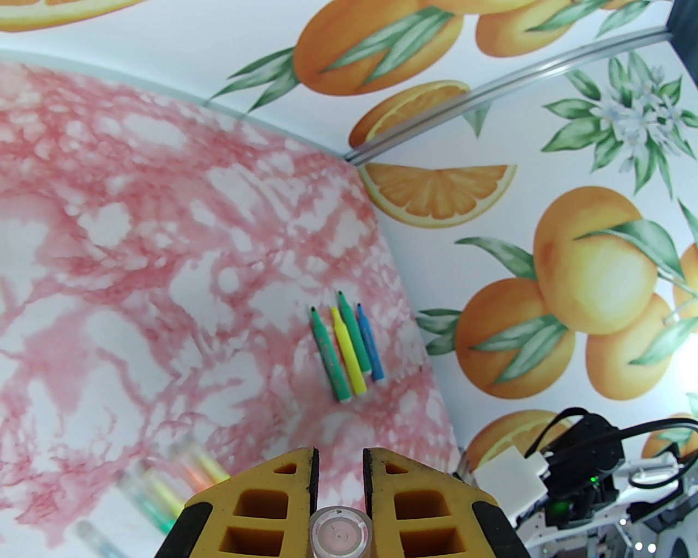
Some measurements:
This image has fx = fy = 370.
200 centimeters — is pixel x=482, y=395 closer than that to the camera?
a: Yes
b: No
a: Yes
60 centimeters — is pixel x=439, y=363 closer than that to the camera?
a: No
b: Yes
a: No
100 centimeters — is pixel x=499, y=216 closer than that to the camera?
a: Yes
b: No
a: Yes
29 centimeters — is pixel x=399, y=48 closer than that to the camera?
a: Yes
b: No
b: No
60 centimeters — is pixel x=199, y=163 closer than that to the camera?
a: Yes
b: No
a: Yes
3 centimeters — is pixel x=443, y=485 closer than that to the camera?
a: No
b: Yes
a: No
Depth reading at pixel x=66, y=442?
a: 10.6 centimeters
b: 16.2 centimeters
b: 16.2 centimeters
